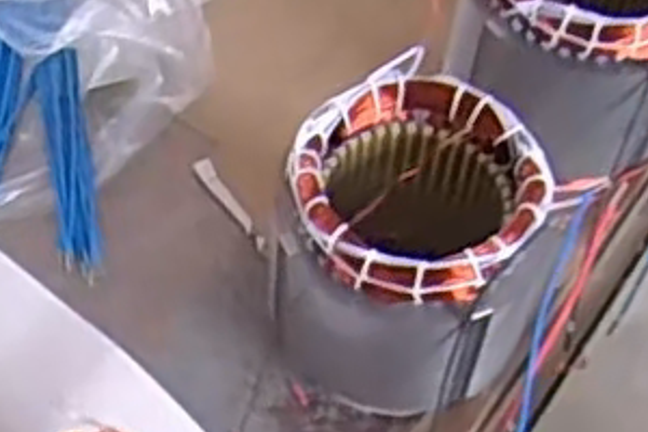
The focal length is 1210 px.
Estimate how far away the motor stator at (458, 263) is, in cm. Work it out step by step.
Opposite edges: (412, 47), (412, 416)
Physical span ≈ 21.8 cm
Span in the image = 416 − 47 = 369 px
Distance from the camera = focal length × physical span ÷ span in the image = 1210 × 21.8 ÷ 369 = 71.5 cm
